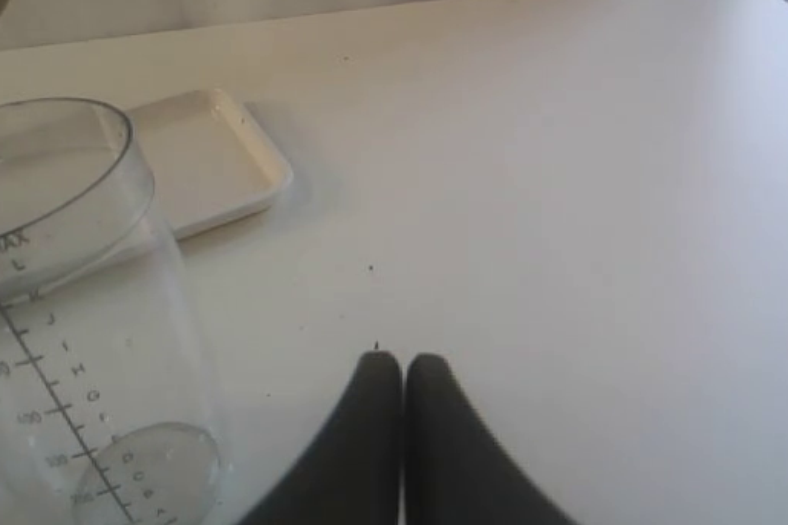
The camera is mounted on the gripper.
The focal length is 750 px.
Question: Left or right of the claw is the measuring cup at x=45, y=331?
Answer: Left.

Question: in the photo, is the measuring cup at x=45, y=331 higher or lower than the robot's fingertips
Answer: Higher.

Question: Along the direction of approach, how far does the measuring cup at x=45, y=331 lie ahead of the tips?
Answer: 0.085 m.

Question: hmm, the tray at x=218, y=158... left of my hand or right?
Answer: Left.

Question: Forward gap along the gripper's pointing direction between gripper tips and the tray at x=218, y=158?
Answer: 0.408 m.

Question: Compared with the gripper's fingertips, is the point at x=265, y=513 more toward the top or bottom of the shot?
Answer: Bottom.

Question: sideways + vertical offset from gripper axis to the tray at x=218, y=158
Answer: Left by 0.118 m, down by 0.065 m.

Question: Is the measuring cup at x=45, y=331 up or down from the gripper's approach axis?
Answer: Down.

